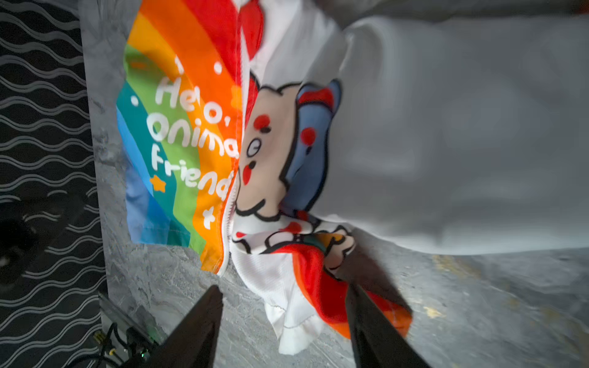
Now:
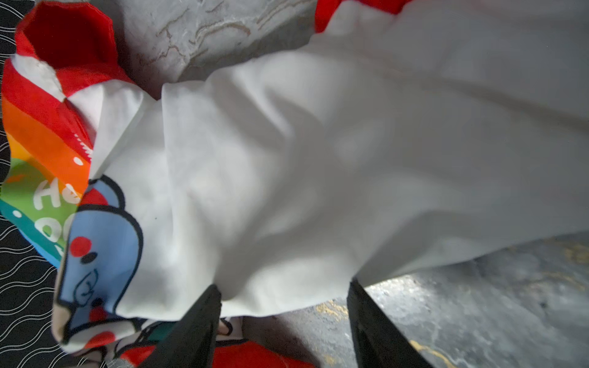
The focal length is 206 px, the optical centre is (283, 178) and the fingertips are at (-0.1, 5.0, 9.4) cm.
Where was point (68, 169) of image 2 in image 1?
[203, 72]
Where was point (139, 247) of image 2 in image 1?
[324, 158]
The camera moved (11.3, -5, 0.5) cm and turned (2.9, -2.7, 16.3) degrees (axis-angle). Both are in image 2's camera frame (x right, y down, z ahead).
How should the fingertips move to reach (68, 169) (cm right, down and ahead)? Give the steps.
In image 1: (203, 72)
Lens distortion: small
Corrected for the turn = (203, 72) rotated by (-2.9, 2.7, -16.3) degrees = (192, 111)
Shift in x = 192 - 68 = 124 px
Pixels from centre = 192 - 283 = -91 px
Depth = (focal length * move right - pixels from centre * move ahead) / shift = (206 * 11.3 - (-91) * 0.5) / 124 = (2327.8 - (-45.5)) / 124 = 2373.3 / 124 = 19.1 cm
Right of the camera = (x - centre x) * depth / focal length = (68 - 283) * 19.1 / 206 = -19.9 cm
Down from the camera = (y - centre y) * depth / focal length = (169 - 178) * 19.1 / 206 = -0.8 cm
Offset = (right, down, depth) - fingertips = (-19.9, -0.8, 19.1) - (-0.1, 5.0, 9.4) = (-19.8, -5.8, 9.7) cm
Between the fingers? no
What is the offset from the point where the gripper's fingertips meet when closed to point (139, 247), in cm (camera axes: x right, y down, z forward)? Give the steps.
In image 1: (324, 158)
Lens distortion: small
Corrected for the turn = (324, 158) rotated by (-2.9, 2.7, -16.3) degrees = (328, 156)
Shift in x = 328 - 139 = 189 px
Pixels from centre = 328 - 283 = 45 px
Depth = (focal length * move right - pixels from centre * move ahead) / shift = (206 * 11.3 - 45 * 0.5) / 189 = (2327.8 - 22.5) / 189 = 2305.3 / 189 = 12.2 cm
Right of the camera ~ -8.6 cm
Down from the camera ~ 3.8 cm
Offset = (right, down, depth) - fingertips = (-8.6, 3.8, 12.2) - (-0.1, 5.0, 9.4) = (-8.5, -1.2, 2.8) cm
Between the fingers? no
